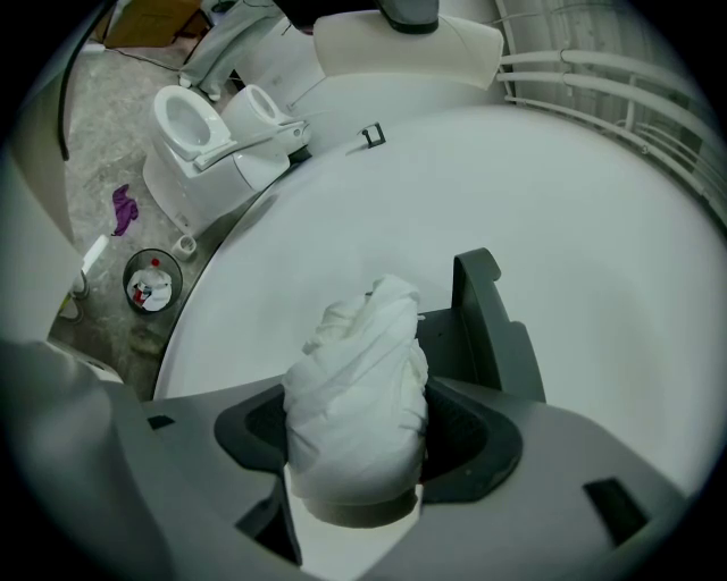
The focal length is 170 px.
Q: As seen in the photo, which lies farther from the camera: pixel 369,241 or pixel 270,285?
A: pixel 270,285
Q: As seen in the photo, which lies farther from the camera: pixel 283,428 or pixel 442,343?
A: pixel 442,343
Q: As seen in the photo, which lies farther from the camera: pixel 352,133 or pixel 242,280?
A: pixel 352,133
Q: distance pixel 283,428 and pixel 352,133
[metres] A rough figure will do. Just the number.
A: 1.98
